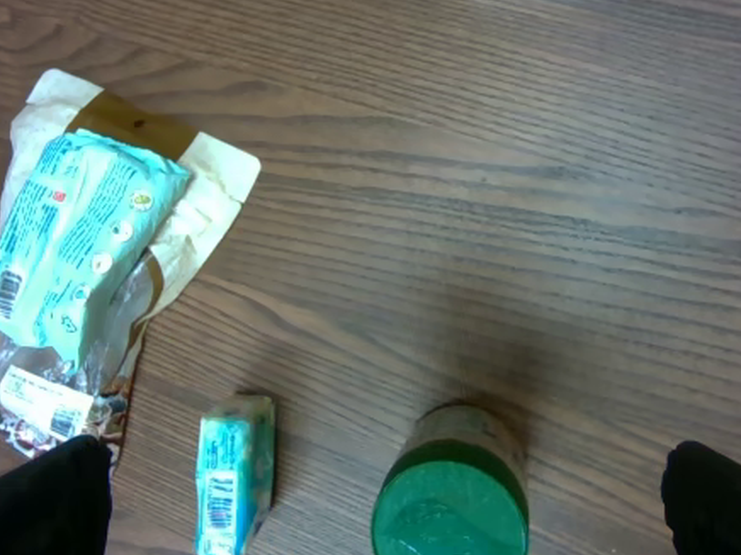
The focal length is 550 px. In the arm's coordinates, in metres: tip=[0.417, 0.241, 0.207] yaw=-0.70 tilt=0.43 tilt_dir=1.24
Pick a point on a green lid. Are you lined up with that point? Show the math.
Green lid: pixel (449, 516)
Going straight down, the gripper lands at: (467, 317)
Error right in the picture ≈ -0.003 m
Error up in the picture ≈ -0.071 m
Picture right, in the arm's axes = (cos(yaw), sin(yaw)) = (cos(-0.70), sin(-0.70)) = (0.765, -0.644)
Picture up, in the arm's axes = (-sin(yaw), cos(yaw)) = (0.644, 0.765)
Move = error right × picture right + error up × picture up = -0.003 × (0.765, -0.644) + (-0.071) × (0.644, 0.765) = (-0.048, -0.052) m
Target = tip + move = (0.417, 0.241) + (-0.048, -0.052) = (0.369, 0.189) m
Length of the move = √((-0.048)² + (-0.052)²) = 0.071 m
Lined up (within 0.02 m)? 0.071 ≥ 0.02, so no
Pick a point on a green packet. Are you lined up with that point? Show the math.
Green packet: pixel (233, 469)
Going straight down, the gripper lands at: (467, 317)
Error right in the picture ≈ -0.114 m
Error up in the picture ≈ -0.074 m
Picture right, in the arm's axes = (cos(yaw), sin(yaw)) = (cos(-0.70), sin(-0.70)) = (0.765, -0.644)
Picture up, in the arm's axes = (-sin(yaw), cos(yaw)) = (0.644, 0.765)
Move = error right × picture right + error up × picture up = -0.114 × (0.765, -0.644) + (-0.074) × (0.644, 0.765) = (-0.135, 0.017) m
Target = tip + move = (0.417, 0.241) + (-0.135, 0.017) = (0.282, 0.258) m
Length of the move = √((-0.135)² + 0.017²) = 0.136 m
Lined up (within 0.02 m)? 0.136 ≥ 0.02, so no
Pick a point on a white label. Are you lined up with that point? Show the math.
White label: pixel (41, 401)
Going straight down, the gripper lands at: (467, 317)
Error right in the picture ≈ -0.240 m
Error up in the picture ≈ -0.050 m
Picture right, in the arm's axes = (cos(yaw), sin(yaw)) = (cos(-0.70), sin(-0.70)) = (0.765, -0.644)
Picture up, in the arm's axes = (-sin(yaw), cos(yaw)) = (0.644, 0.765)
Move = error right × picture right + error up × picture up = -0.240 × (0.765, -0.644) + (-0.050) × (0.644, 0.765) = (-0.216, 0.116) m
Target = tip + move = (0.417, 0.241) + (-0.216, 0.116) = (0.201, 0.357) m
Length of the move = √((-0.216)² + 0.116²) = 0.245 m
Lined up (within 0.02 m)? 0.245 ≥ 0.02, so no
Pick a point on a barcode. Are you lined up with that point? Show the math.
Barcode: pixel (4, 294)
Going straight down, the gripper lands at: (467, 317)
Error right in the picture ≈ -0.239 m
Error up in the picture ≈ 0.013 m
Picture right, in the arm's axes = (cos(yaw), sin(yaw)) = (cos(-0.70), sin(-0.70)) = (0.765, -0.644)
Picture up, in the arm's axes = (-sin(yaw), cos(yaw)) = (0.644, 0.765)
Move = error right × picture right + error up × picture up = -0.239 × (0.765, -0.644) + 0.013 × (0.644, 0.765) = (-0.174, 0.164) m
Target = tip + move = (0.417, 0.241) + (-0.174, 0.164) = (0.243, 0.405) m
Length of the move = √((-0.174)² + 0.164²) = 0.239 m
Lined up (within 0.02 m)? 0.239 ≥ 0.02, so no
